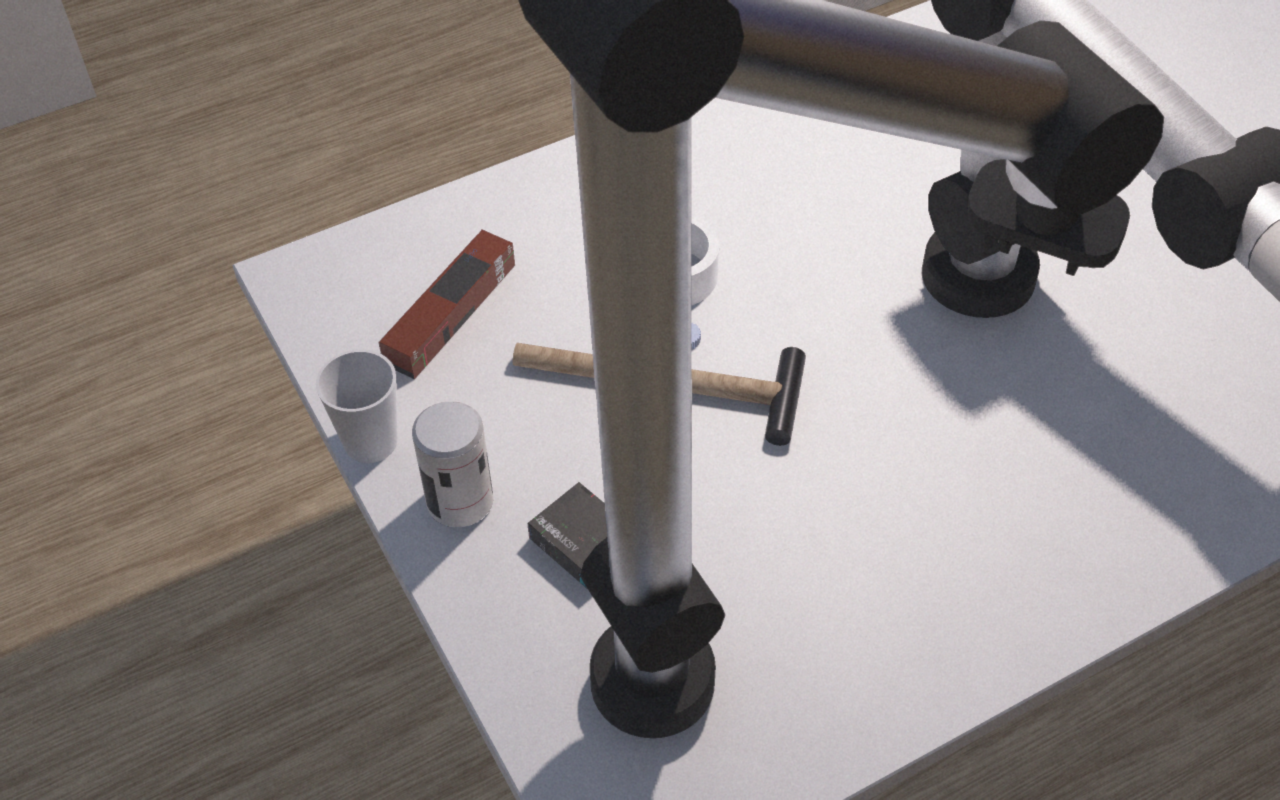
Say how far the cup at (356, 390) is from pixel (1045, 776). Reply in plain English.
Just about 1.09 m.

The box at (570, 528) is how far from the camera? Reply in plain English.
I'd estimate 1.48 m.

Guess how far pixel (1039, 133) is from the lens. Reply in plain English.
About 0.95 m.

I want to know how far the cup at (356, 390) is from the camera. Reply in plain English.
That's 1.56 m.

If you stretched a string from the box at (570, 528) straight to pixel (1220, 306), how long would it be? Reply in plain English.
I get 0.76 m.

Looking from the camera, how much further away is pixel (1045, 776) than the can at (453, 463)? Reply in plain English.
The gap is 0.63 m.

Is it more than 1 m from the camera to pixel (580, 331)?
yes

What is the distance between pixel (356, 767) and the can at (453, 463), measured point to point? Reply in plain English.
I'd say 0.81 m.

